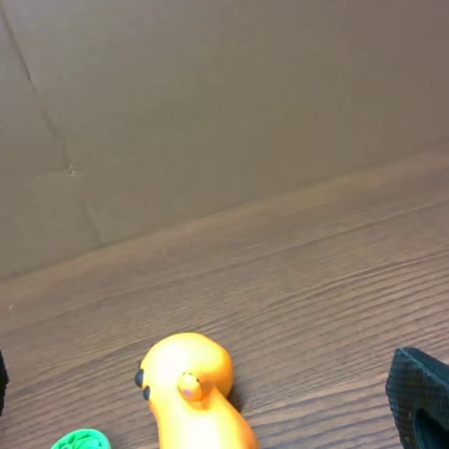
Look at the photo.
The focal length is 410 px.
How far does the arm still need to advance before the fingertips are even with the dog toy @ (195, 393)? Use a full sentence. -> The approach depth from the fingertips to the dog toy @ (195, 393) is about 104 millimeters.
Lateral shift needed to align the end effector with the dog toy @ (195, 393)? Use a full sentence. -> Seen from the wrist camera, the dog toy @ (195, 393) is offset from the fingertips by 2 millimeters right.
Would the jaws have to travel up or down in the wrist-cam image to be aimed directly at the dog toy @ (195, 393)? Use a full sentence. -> To aim directly at the dog toy @ (195, 393), the end effector must shift, in its own camera frame, down.
